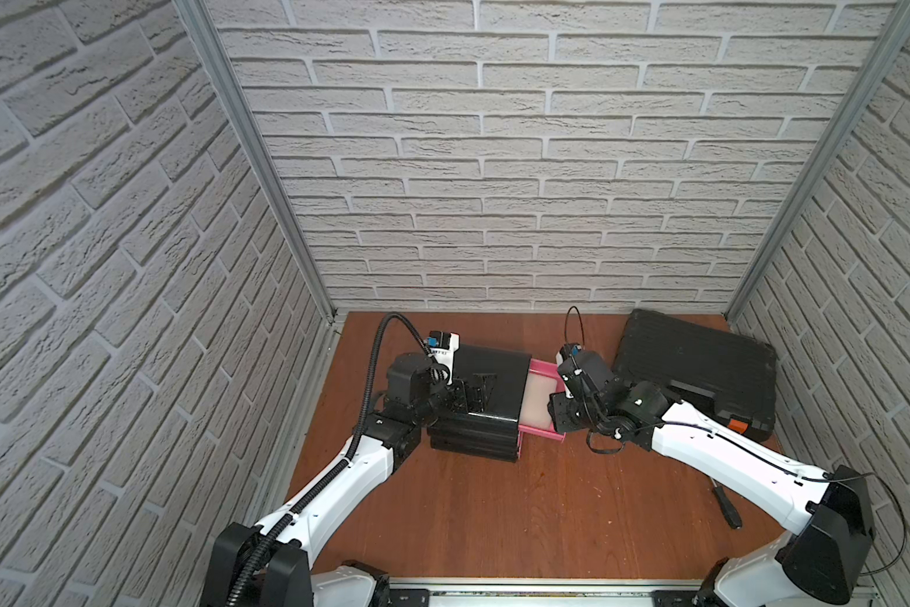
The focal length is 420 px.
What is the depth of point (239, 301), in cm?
85.5
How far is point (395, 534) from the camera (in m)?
0.84
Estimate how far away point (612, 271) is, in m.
1.17
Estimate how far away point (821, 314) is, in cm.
91.6
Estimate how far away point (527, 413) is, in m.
0.84
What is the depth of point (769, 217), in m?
1.04
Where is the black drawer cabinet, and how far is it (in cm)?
(489, 429), 81.2 cm
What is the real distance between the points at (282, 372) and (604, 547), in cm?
83.8
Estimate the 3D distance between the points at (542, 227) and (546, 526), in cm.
70.4
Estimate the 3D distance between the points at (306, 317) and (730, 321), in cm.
122.8
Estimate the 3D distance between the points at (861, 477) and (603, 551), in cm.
50.3
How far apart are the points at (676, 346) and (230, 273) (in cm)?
100.5
